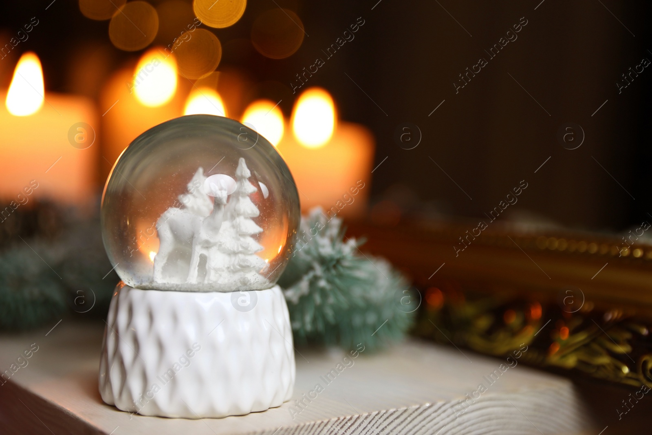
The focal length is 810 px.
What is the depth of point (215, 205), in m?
0.24
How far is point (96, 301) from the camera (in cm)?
33.0
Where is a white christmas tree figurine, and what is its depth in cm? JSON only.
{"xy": [242, 235], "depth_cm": 24.0}
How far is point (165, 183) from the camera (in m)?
0.24
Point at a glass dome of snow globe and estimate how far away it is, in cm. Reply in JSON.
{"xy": [199, 208], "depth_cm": 23.7}
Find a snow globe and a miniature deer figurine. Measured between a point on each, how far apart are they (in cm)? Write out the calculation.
Snow globe: at (198, 271), depth ~ 23.7 cm
Miniature deer figurine: at (181, 222), depth ~ 23.7 cm
Gap across the image ~ 1.5 cm
Depth gap = 23.7 - 23.7 = 0.0 cm
Straight-line distance = sqrt(gap across the image**2 + depth gap**2) = sqrt(1.5**2 + 0.0**2) = 1.5 cm
